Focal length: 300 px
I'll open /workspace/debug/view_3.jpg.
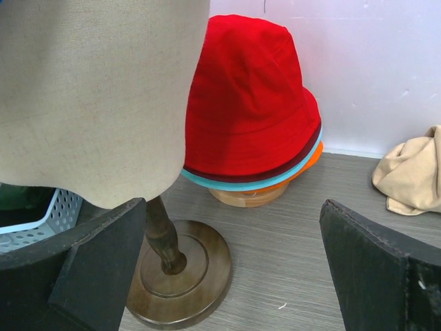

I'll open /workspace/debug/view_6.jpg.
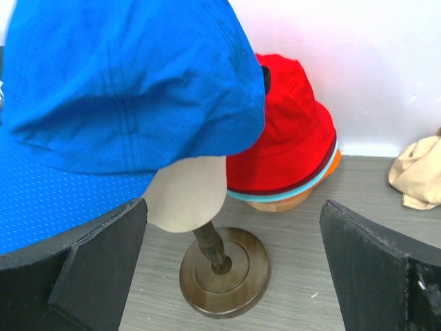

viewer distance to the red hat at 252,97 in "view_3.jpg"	34.5cm
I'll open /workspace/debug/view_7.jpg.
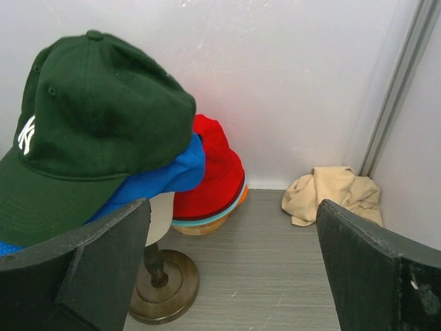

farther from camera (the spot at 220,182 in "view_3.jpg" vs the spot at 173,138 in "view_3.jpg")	the spot at 220,182 in "view_3.jpg"
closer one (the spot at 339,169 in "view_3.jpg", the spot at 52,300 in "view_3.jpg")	the spot at 52,300 in "view_3.jpg"
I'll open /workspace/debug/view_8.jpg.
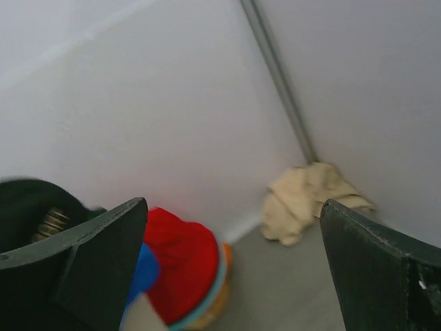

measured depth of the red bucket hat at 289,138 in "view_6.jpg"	42.9cm
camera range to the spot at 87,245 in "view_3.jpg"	9.3cm
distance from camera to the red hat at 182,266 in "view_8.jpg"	56.3cm
